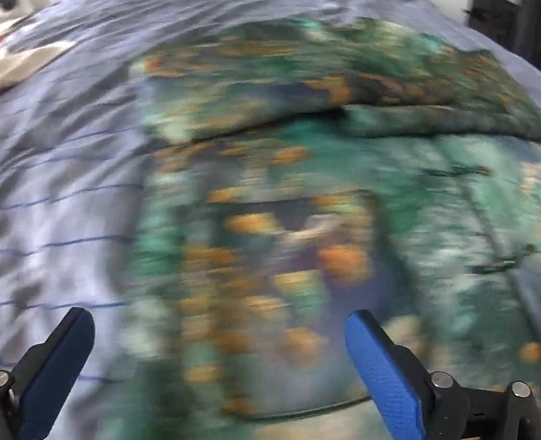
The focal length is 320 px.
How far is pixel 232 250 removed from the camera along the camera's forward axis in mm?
191

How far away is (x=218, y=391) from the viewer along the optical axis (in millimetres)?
140

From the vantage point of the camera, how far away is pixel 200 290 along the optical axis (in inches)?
6.86

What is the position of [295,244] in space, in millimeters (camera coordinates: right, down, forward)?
(15, 15, 196)

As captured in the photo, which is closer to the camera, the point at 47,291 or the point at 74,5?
the point at 47,291

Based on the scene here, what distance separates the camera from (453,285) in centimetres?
18.4

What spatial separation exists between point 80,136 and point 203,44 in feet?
0.629

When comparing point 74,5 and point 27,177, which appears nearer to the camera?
point 27,177

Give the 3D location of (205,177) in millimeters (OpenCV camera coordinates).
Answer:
(-46, -30, 222)

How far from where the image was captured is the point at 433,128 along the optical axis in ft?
0.937

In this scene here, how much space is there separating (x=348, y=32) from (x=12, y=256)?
559 millimetres

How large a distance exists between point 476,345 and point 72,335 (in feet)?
0.689

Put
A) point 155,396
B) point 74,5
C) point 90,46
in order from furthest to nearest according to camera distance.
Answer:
point 74,5 → point 90,46 → point 155,396

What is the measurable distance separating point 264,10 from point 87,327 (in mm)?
700

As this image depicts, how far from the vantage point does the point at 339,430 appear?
0.130 metres

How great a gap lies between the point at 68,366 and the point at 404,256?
0.631ft

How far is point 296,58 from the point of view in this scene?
1.027 feet

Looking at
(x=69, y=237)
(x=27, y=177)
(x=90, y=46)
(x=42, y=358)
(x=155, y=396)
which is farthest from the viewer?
(x=90, y=46)

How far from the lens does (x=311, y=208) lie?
21.5 centimetres

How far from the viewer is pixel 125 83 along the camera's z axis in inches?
13.67

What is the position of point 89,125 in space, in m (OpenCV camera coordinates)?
(-0.190, -0.104, 0.294)

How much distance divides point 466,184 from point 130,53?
462mm

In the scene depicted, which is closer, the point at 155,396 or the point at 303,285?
the point at 155,396
